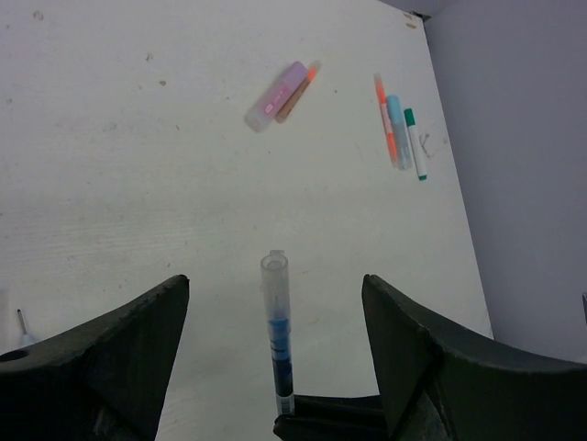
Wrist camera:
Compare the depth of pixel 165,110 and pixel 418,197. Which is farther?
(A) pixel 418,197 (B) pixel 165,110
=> A
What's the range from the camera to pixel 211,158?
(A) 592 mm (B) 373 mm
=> B
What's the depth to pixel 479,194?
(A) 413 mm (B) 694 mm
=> B
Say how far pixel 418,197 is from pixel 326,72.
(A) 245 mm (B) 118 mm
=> A
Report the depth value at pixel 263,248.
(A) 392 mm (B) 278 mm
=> A
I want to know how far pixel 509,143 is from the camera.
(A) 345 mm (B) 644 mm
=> B
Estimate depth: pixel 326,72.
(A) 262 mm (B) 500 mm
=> B
